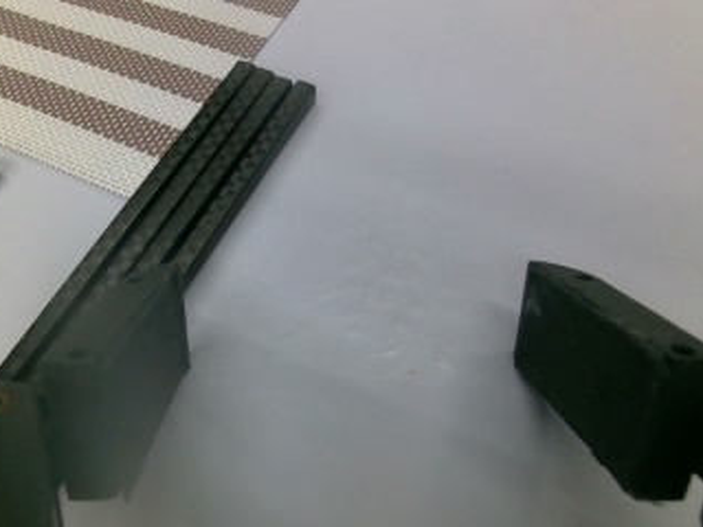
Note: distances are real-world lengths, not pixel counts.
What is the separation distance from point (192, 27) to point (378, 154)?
0.079 metres

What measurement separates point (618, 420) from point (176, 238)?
0.092m

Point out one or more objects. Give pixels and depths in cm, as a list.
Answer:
- black chopsticks (207, 187): 11.6 cm

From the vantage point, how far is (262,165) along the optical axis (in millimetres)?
121

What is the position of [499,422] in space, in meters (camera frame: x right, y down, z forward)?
(0.030, 0.032, 0.099)

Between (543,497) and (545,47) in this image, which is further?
(545,47)

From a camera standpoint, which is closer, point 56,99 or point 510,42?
point 56,99

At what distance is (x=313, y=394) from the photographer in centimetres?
9.9

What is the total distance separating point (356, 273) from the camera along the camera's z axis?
113mm

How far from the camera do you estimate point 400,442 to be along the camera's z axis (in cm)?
9.6

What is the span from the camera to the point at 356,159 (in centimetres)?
12.9

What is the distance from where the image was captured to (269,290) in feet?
0.358

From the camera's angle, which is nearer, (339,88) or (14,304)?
(14,304)

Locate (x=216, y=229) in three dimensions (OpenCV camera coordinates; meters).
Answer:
(-0.032, -0.008, 0.111)

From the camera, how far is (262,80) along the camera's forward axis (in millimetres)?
134

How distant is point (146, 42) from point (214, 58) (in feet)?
0.078

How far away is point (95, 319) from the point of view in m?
0.066

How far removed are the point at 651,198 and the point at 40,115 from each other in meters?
0.169
